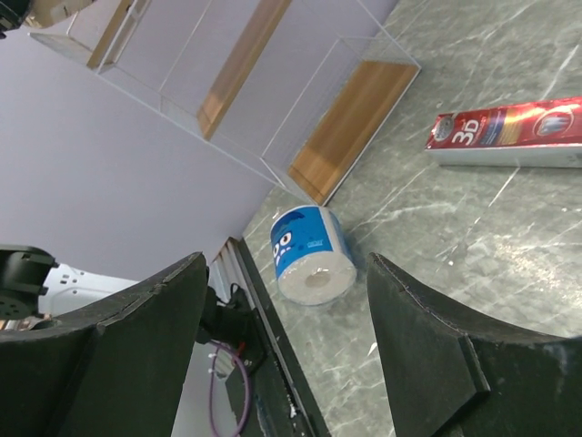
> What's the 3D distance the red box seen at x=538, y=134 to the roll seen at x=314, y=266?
about 11.3 in
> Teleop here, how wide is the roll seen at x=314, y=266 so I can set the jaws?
about 4.0 in
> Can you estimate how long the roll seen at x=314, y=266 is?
about 5.6 in
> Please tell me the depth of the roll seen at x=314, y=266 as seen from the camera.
about 18.3 in
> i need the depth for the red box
about 13.8 in
